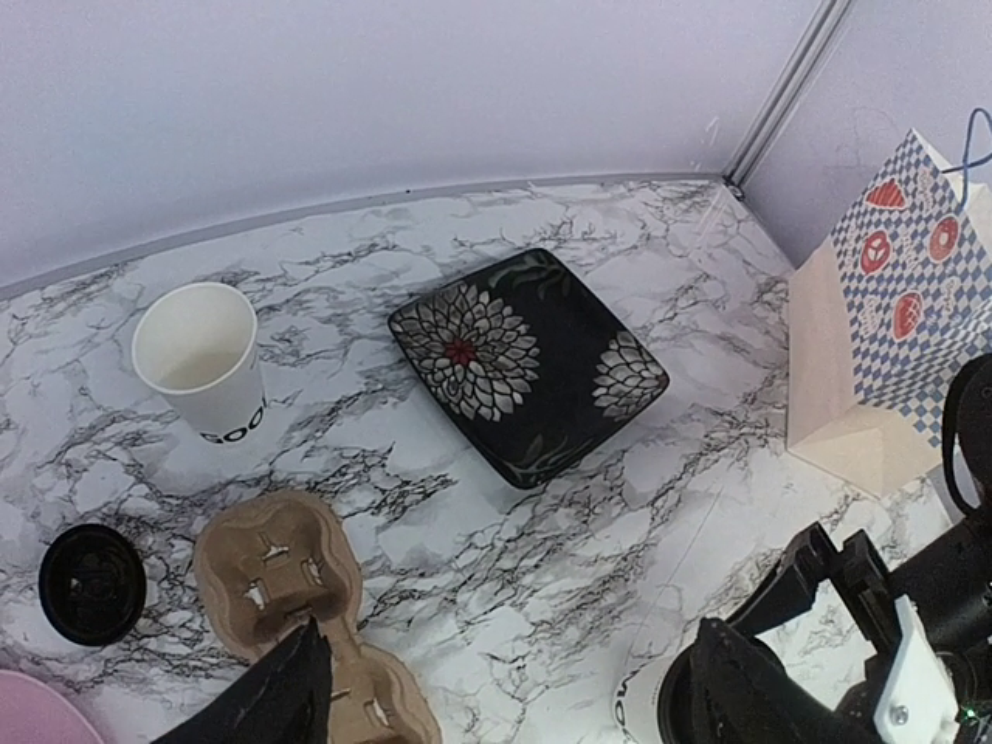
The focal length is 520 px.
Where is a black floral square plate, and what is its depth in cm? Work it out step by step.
Position in the image: (535, 371)
Edges: (462, 279), (599, 444)
Size in pixels = √((599 - 462)² + (444 - 279)²) = 214 px
Actual size ≈ 19.4 cm
Depth = focal length · actual size / size in pixels = 520 · 19.4 / 214 = 47.1 cm
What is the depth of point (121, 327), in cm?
39.8
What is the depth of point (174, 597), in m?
0.302
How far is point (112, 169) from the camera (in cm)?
38.2
